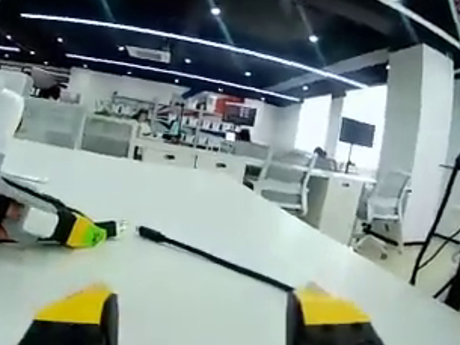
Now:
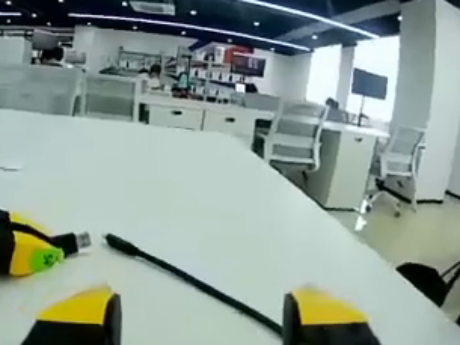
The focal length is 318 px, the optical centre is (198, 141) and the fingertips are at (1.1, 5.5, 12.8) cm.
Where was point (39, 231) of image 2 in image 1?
[85, 216]
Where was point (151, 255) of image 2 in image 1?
[177, 241]
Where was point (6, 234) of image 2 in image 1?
[68, 212]
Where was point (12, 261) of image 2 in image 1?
[71, 233]
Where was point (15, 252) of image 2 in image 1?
[75, 226]
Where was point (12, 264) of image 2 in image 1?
[71, 236]
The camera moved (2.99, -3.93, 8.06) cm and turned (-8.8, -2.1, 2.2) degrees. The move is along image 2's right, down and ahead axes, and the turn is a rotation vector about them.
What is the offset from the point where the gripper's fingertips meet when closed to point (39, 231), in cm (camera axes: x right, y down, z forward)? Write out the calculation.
Match in image 1: (85, 216)
Lens distortion: too large to triangulate
Depth ≈ 21.6 cm
Right of the camera ≈ -12.2 cm
Down from the camera ≈ 6.9 cm
From the fingertips = (right, down, depth) - fingertips = (-12.2, 6.9, 21.6) - (1.1, 5.5, 12.8) = (-13.3, 1.4, 8.8) cm
If I closed now, would that point be between the fingertips? no
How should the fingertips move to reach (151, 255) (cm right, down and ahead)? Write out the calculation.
Match in image 1: (177, 241)
Lens distortion: small
Without the rotation = (177, 241) rotated by (8.8, 2.1, -2.2) degrees = (192, 190)
Shift in y = 190 - 255 = -65 px
Pixels from centre = 190 - 141 = 49 px
Depth = (focal length × move down - pixels from centre × move ahead) / shift = (318 × (-3.93) - 49 × 8.06) / (-65) = (-1249.74 - 394.94) / (-65) = -1644.68 / (-65) = 25.3 cm
Right of the camera ≈ -3.9 cm
Down from the camera ≈ 9.5 cm
From the fingertips = (right, down, depth) - fingertips = (-3.9, 9.5, 25.3) - (1.1, 5.5, 12.8) = (-5.0, 4.0, 12.5) cm
If I closed now, would that point be between the fingertips? no
